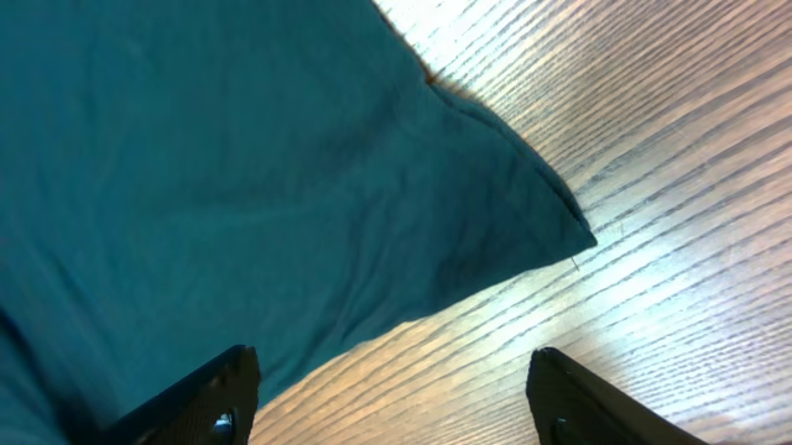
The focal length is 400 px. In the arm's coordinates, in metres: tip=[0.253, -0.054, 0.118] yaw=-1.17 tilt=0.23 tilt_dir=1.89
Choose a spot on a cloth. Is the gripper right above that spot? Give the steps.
Cloth: pixel (265, 198)
Spot straight below the gripper: (450, 192)
Offset right in the image ≈ -0.110 m
Offset up in the image ≈ -0.013 m
Image right, in the arm's axes = (cos(yaw), sin(yaw)) = (cos(-1.17), sin(-1.17)) = (0.390, -0.921)
Image up, in the arm's axes = (-sin(yaw), cos(yaw)) = (0.921, 0.390)
Move = offset right · image right + offset up · image up = -0.110 · (0.390, -0.921) + (-0.013) · (0.921, 0.390) = (-0.055, 0.096) m
Target = tip + move = (0.253, -0.054) + (-0.055, 0.096) = (0.198, 0.042) m
Distance to move = √((-0.055)² + 0.096²) = 0.111 m
Lined up (within 0.02 m)? 0.111 ≥ 0.02, so no
